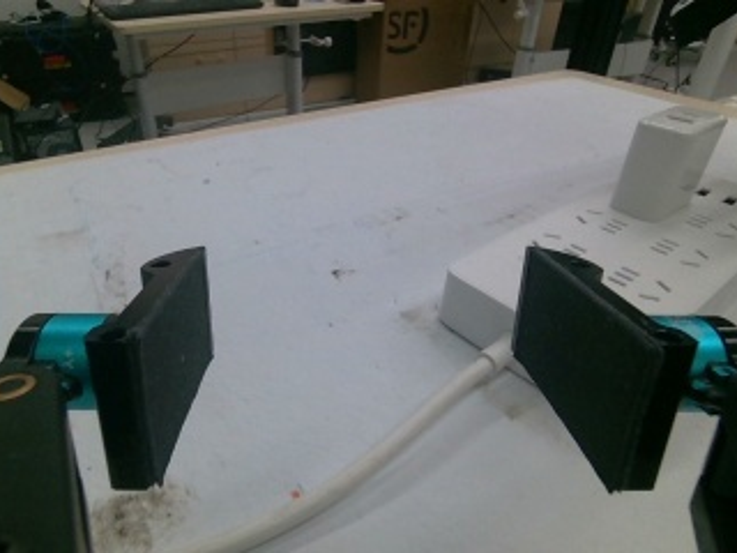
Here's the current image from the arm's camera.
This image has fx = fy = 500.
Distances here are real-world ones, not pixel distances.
The spot at x=215, y=498 and the spot at x=14, y=162: distance?
Answer:
1.46 meters
The spot at x=362, y=79 vs the spot at x=487, y=369: how much deeper into the scene is the first?
Answer:
2.56 meters
what is distance between the spot at x=362, y=79 and the spot at x=487, y=369
Answer:
2.80 meters
Which is more close to camera, the spot at x=146, y=86 or the spot at x=14, y=162?
Answer:
the spot at x=14, y=162
I want to know how far the spot at x=215, y=498 is from the camera.
Answer:
0.16 meters
How far away does the spot at x=47, y=93 sit from the point where this was shot?
Answer:
2.36 meters
